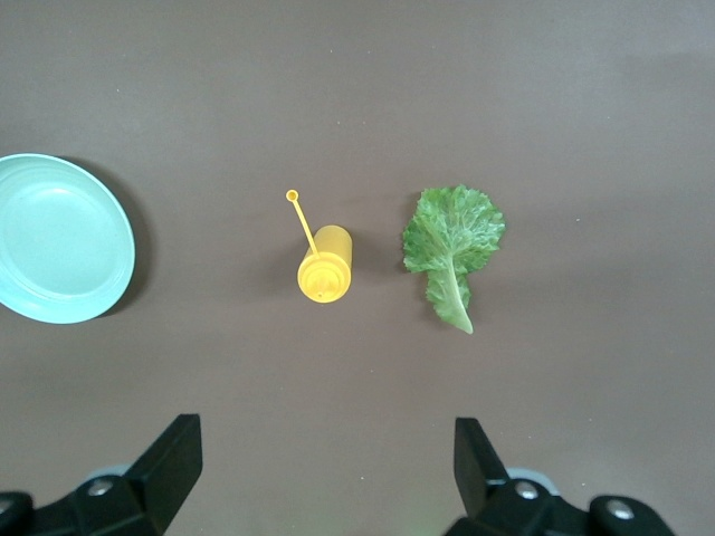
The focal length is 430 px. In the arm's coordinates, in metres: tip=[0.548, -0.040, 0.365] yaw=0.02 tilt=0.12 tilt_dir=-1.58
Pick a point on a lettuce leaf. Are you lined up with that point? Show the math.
Lettuce leaf: at (455, 228)
Where the gripper would land: (346, 278)
Offset right in the picture: about 0.123 m
Offset up in the picture: about 0.024 m
Picture right, in the arm's axes = (cos(yaw), sin(yaw)) = (cos(0.02), sin(0.02)) = (1.000, 0.020)
Picture up, in the arm's axes = (-sin(yaw), cos(yaw)) = (-0.020, 1.000)
Move = offset right * picture right + offset up * picture up = 0.123 * (1.000, 0.020) + 0.024 * (-0.020, 1.000) = (0.123, 0.026) m
Goal = tip + move = (0.548, -0.040) + (0.123, 0.026) = (0.671, -0.014) m
Distance to move = sqrt(0.123^2 + 0.026^2) = 0.126 m
Lined up (within 0.02 m)? 0.126 >= 0.02, so no
